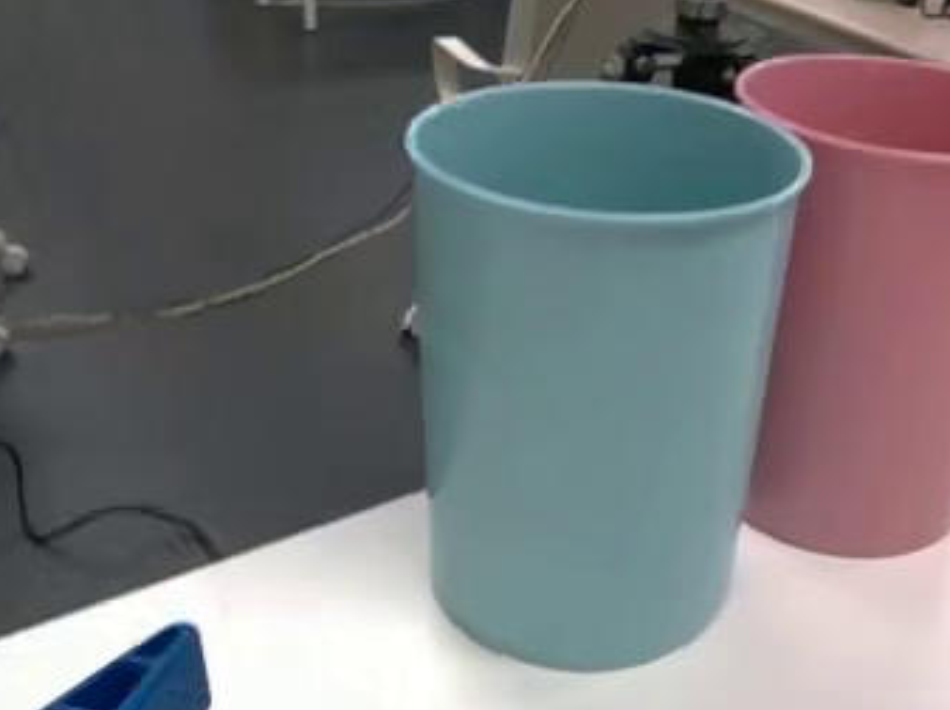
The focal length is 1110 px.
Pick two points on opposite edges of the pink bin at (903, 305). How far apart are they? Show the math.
Actual span ≈ 26.3 cm
Edges: (907, 63), (907, 550)
Span in pixels = 550 − 63 = 487 px
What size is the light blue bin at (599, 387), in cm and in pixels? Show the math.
Actual span ≈ 26.8 cm
Edges: (608, 85), (608, 669)
Span in pixels = 669 − 85 = 584 px
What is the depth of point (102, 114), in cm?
361.0
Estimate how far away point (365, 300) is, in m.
2.574
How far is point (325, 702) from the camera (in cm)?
46.8
